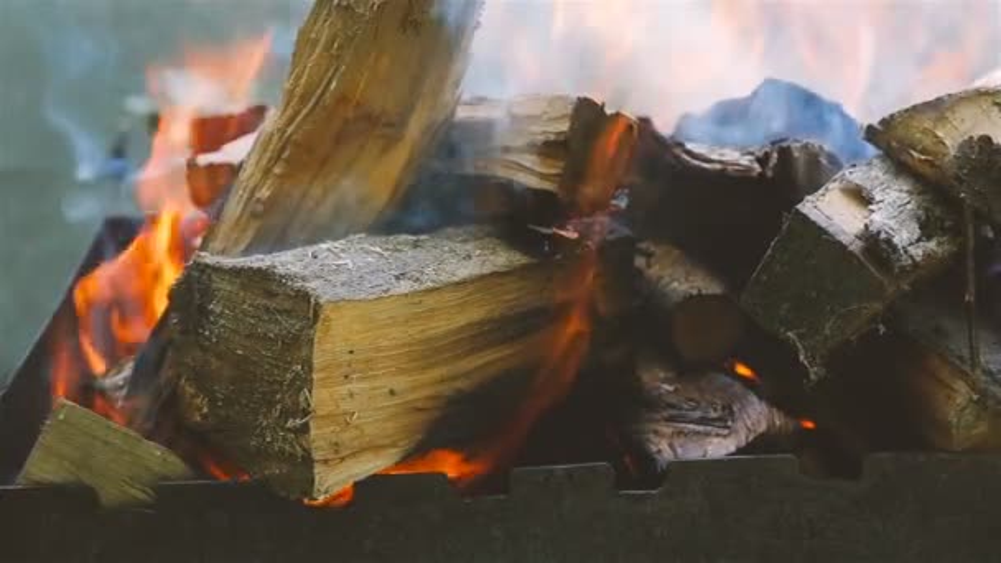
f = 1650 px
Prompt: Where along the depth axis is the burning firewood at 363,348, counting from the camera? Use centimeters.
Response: 84.2

